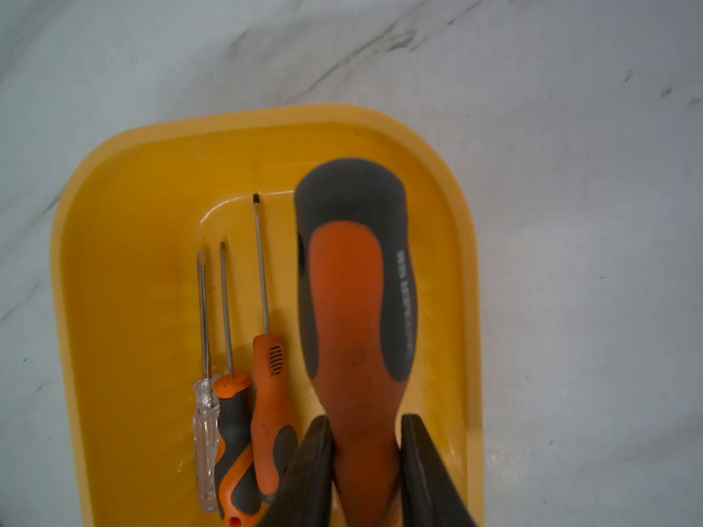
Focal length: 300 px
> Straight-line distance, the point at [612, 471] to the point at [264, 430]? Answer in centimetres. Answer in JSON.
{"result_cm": 18.2}
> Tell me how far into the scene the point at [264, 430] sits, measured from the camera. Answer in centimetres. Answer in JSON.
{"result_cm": 15.6}
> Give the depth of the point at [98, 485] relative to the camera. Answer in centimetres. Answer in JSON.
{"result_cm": 12.8}
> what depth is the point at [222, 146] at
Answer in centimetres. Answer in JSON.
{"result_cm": 11.5}
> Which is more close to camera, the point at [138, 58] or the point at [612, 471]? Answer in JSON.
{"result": "point at [612, 471]"}
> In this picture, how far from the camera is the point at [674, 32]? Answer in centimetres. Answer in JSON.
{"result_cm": 12.7}
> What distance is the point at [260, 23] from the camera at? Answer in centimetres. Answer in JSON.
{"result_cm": 16.5}
